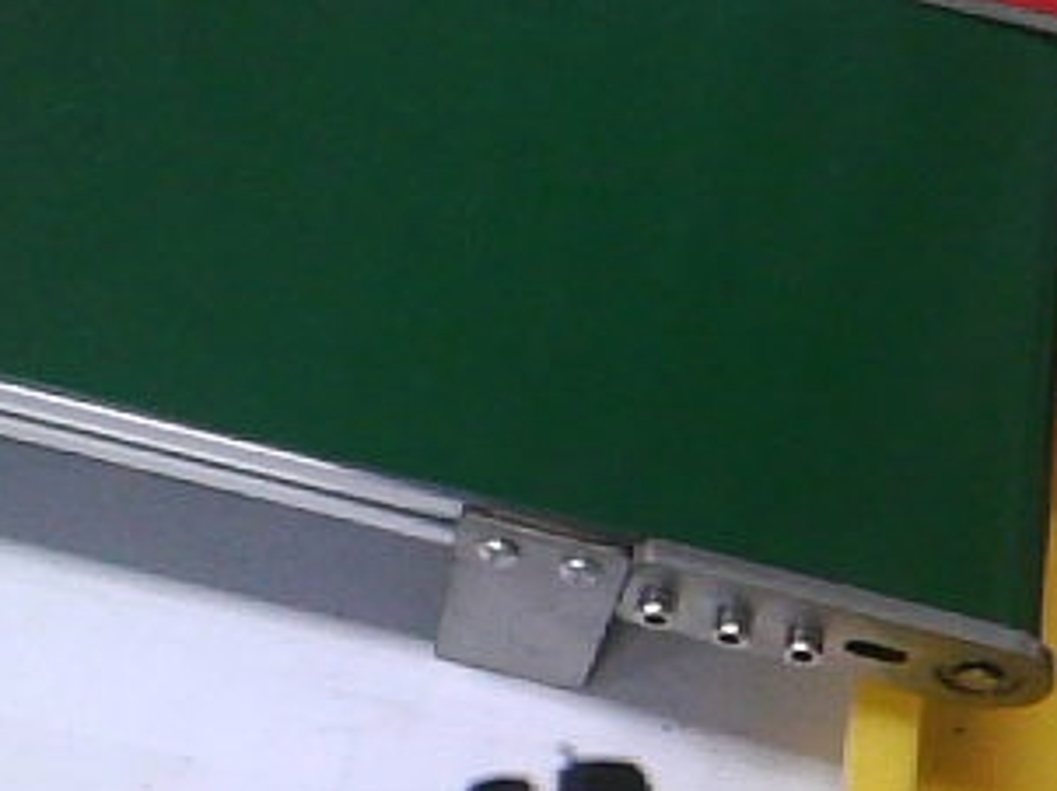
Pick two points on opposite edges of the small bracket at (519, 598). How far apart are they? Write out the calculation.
Physical span ≈ 3.3 cm
Opposite edges: (450, 581), (609, 621)
Span in the image = √((609 − 450)² + (621 − 581)²) = 164 px
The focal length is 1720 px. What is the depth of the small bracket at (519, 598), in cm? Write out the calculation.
Depth = focal length × physical span ÷ span in the image = 1720 × 3.3 ÷ 164 = 34.6 cm
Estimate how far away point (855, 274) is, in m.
0.354
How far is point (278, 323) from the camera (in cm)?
33.3
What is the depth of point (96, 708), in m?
0.363
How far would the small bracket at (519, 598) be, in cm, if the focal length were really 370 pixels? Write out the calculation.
Depth = focal length × physical span ÷ span in the image = 370 × 3.3 ÷ 164 = 7.4 cm
